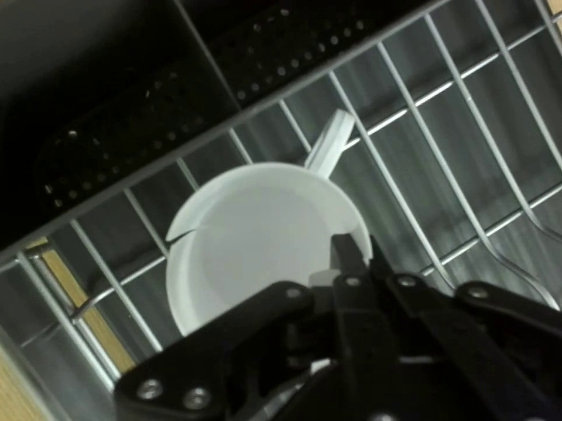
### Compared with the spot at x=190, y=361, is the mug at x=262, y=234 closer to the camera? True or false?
false

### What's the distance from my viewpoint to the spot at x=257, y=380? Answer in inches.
The camera is 4.2 inches from the spot at x=257, y=380.

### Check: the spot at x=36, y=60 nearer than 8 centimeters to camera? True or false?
false

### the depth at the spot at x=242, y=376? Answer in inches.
I'd estimate 3.9 inches.

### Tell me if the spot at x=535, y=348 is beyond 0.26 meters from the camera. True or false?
false

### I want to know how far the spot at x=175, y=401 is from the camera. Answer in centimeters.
Around 8.3 centimeters.

